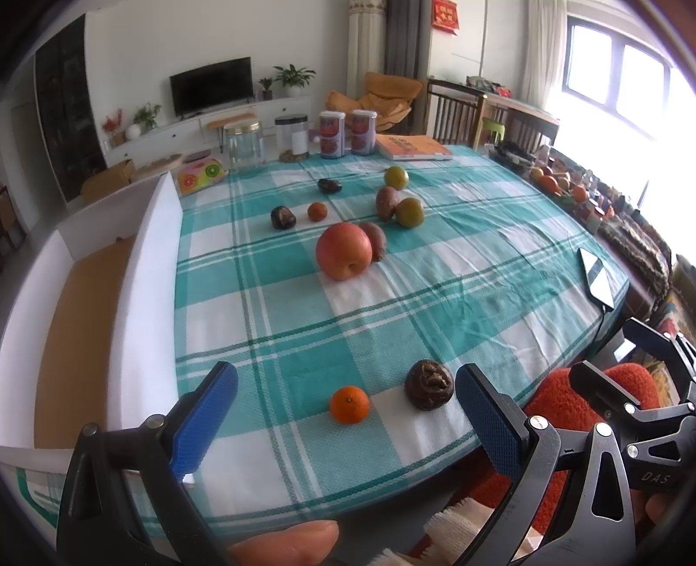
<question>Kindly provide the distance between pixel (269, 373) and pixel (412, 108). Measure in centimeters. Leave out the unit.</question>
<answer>283</answer>
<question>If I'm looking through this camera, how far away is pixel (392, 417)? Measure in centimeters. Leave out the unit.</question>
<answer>22</answer>
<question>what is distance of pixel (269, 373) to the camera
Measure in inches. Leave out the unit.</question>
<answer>10</answer>
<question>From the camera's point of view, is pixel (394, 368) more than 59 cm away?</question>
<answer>no</answer>
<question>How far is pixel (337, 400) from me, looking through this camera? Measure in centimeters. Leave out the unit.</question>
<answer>22</answer>
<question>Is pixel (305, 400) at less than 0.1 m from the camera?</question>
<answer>no</answer>
